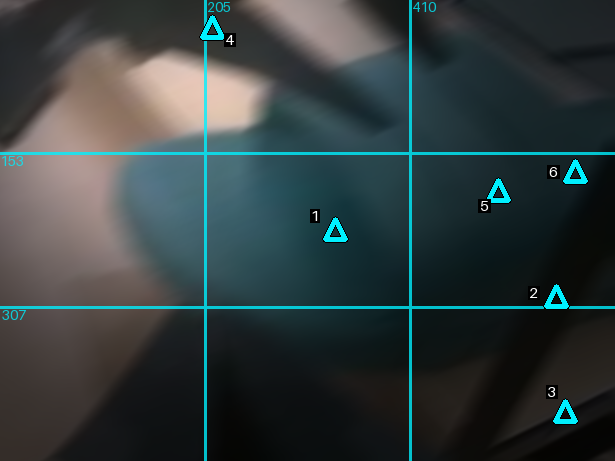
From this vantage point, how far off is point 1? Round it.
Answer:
0.24 m.
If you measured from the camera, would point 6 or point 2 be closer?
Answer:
Point 2.
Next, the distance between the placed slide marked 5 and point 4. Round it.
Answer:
0.09 m.
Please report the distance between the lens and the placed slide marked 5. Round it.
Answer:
0.23 m.
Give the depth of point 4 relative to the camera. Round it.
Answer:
0.21 m.
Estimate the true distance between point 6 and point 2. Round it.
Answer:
0.05 m.
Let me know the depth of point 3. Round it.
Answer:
0.27 m.
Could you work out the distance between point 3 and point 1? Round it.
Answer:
0.10 m.
